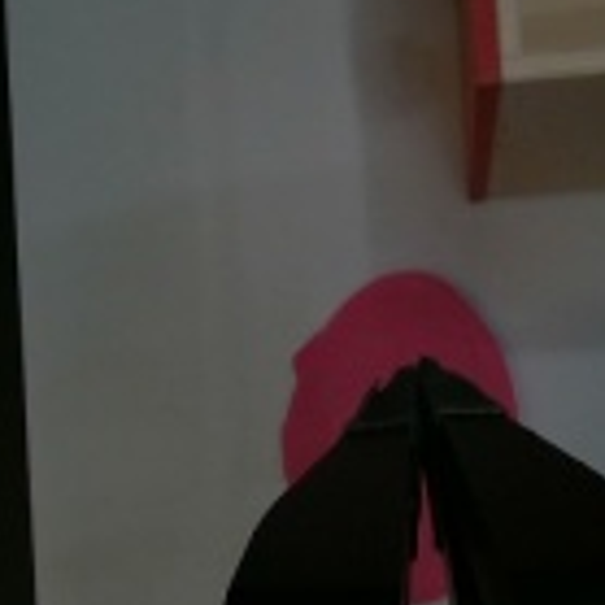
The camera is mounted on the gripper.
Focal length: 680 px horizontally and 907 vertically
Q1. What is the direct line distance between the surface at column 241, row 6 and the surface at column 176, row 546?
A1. 15.7 centimetres

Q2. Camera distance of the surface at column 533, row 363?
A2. 23.5 centimetres

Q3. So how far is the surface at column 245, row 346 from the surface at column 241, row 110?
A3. 6.8 centimetres

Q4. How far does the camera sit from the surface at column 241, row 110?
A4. 26.8 centimetres

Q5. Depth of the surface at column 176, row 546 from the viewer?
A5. 25.5 centimetres

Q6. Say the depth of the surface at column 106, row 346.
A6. 26.9 centimetres

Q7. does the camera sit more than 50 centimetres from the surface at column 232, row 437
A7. no

